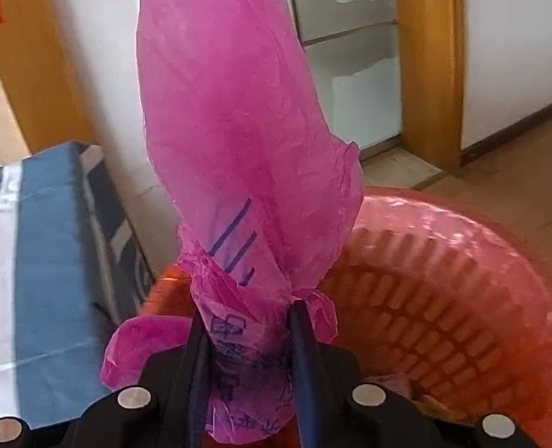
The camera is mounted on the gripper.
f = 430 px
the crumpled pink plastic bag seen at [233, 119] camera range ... 9.1 cm
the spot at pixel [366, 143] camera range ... 174.9 cm
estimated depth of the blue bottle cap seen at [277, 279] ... Blue bottle cap not visible
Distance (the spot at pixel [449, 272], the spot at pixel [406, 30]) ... 141.5 cm
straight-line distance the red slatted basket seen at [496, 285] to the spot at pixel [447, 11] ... 129.2 cm
